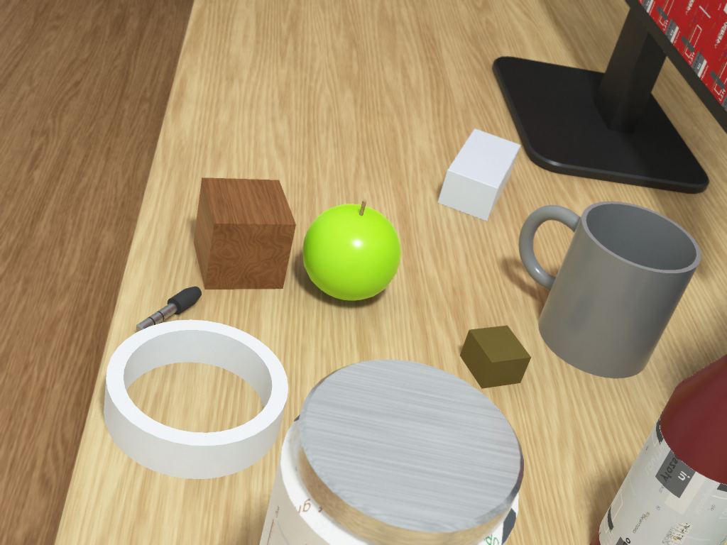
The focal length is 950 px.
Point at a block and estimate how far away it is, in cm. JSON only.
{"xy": [478, 174], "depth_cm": 71.7}
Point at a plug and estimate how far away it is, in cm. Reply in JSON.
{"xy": [172, 306], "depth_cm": 55.6}
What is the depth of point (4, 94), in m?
2.375
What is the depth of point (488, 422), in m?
0.352
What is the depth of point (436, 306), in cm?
62.5
